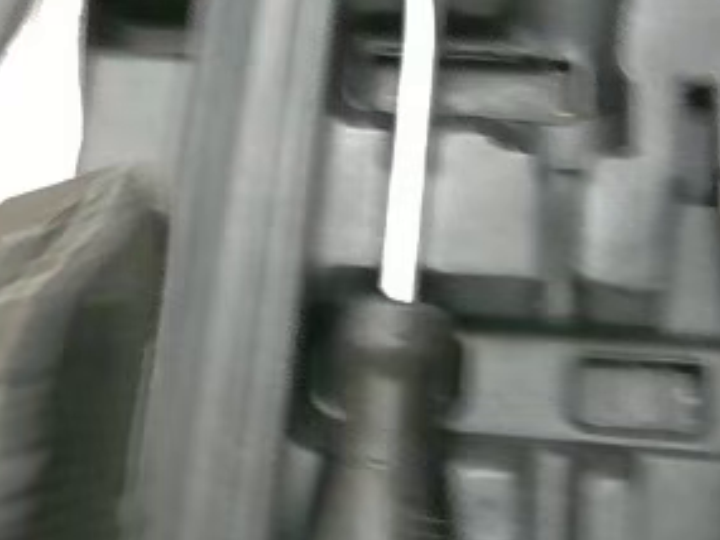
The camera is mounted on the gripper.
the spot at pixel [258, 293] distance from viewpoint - 0.157 m
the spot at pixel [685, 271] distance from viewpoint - 0.166 m
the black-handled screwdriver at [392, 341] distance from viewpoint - 0.157 m
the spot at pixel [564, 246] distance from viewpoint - 0.164 m
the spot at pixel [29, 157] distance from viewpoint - 0.173 m
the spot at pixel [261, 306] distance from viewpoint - 0.156 m
